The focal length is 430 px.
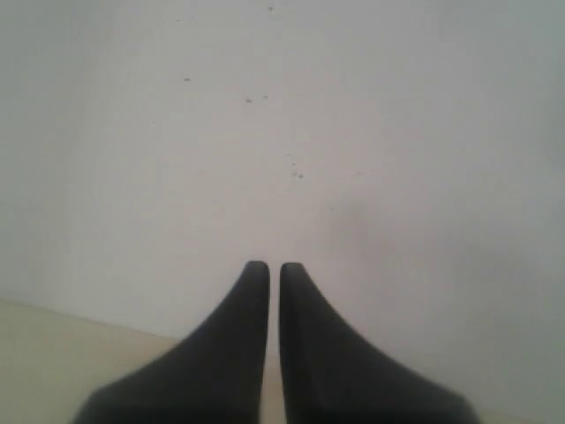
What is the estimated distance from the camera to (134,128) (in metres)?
0.57

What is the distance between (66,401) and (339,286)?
1.179 ft

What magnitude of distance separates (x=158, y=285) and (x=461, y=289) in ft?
1.40

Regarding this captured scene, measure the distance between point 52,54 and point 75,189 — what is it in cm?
17.9

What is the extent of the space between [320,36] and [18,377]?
54.8 cm

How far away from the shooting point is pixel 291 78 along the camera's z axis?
559 mm

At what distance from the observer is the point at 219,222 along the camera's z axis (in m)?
0.58

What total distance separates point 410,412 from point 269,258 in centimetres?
54.6

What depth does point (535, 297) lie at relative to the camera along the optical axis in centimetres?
59.7

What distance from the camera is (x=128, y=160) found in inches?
22.65

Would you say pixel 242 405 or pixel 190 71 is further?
pixel 190 71

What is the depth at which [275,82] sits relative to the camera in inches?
22.07

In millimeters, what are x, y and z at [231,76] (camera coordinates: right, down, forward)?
(-63, -149, 562)

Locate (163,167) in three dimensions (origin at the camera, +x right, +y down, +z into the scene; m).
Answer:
(-0.154, -0.033, 0.572)

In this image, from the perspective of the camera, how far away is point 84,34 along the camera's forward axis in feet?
1.86

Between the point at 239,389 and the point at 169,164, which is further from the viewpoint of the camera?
the point at 169,164

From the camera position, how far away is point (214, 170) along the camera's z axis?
1.872ft

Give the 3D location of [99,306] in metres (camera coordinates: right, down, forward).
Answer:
(-0.265, 0.166, 0.641)

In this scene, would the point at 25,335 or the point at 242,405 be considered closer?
the point at 242,405

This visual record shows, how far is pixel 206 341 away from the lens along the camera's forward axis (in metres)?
0.08

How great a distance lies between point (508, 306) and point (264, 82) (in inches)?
17.62
